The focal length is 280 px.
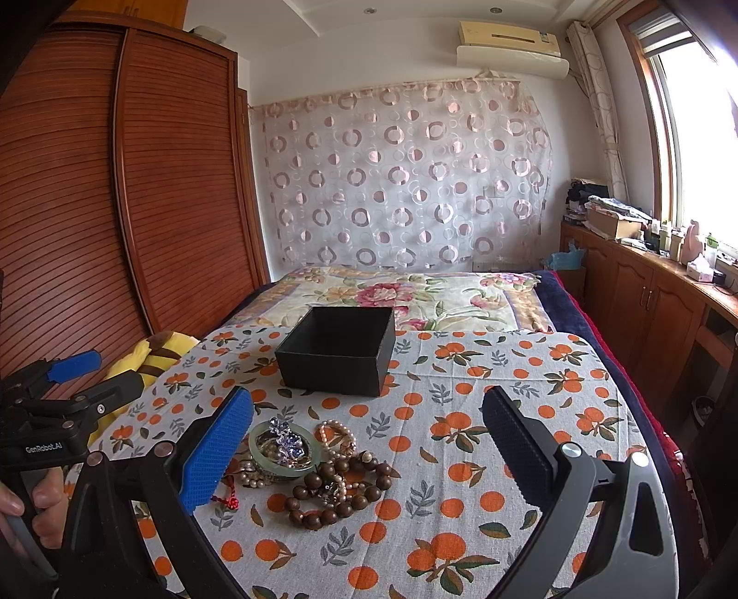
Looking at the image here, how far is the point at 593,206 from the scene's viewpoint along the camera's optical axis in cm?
128.4

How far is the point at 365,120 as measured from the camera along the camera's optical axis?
1.803 meters

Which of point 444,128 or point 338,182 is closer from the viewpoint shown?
point 444,128

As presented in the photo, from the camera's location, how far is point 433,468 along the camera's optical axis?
0.225m

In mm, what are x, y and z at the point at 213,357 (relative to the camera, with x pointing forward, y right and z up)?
(433, -265, -81)

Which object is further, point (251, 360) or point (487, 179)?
point (487, 179)

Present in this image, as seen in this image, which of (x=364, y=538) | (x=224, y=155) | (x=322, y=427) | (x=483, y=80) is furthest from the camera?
(x=483, y=80)

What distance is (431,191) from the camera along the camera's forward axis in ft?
6.412

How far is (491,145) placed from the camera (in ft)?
5.524

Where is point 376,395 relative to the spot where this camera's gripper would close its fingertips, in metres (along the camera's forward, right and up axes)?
(0.191, 0.009, -0.062)

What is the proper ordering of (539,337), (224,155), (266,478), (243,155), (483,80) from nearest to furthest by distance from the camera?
1. (266,478)
2. (539,337)
3. (224,155)
4. (243,155)
5. (483,80)

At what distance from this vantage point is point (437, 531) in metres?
0.167

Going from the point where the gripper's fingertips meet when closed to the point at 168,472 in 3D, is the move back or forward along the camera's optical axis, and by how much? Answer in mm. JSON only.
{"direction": "back", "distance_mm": 75}

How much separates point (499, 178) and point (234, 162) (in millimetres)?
1763

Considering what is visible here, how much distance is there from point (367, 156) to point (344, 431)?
6.869ft

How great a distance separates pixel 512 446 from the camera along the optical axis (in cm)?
7.9

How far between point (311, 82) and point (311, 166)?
2.552ft

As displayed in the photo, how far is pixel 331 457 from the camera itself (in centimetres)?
24.5

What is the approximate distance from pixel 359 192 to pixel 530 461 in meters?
2.217

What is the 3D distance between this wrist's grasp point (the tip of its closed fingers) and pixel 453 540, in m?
0.155

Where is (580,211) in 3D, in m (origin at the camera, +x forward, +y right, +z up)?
(1.549, 1.553, 0.728)

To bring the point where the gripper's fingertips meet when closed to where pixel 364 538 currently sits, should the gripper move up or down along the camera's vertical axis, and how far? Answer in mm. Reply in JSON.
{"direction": "down", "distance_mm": 140}

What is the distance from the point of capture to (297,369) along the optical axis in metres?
0.329

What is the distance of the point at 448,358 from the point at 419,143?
1.950 meters

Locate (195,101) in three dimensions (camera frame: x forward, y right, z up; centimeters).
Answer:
(81.5, -75.3, 91.9)

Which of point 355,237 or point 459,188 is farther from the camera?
point 355,237

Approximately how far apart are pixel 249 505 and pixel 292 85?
8.665 feet
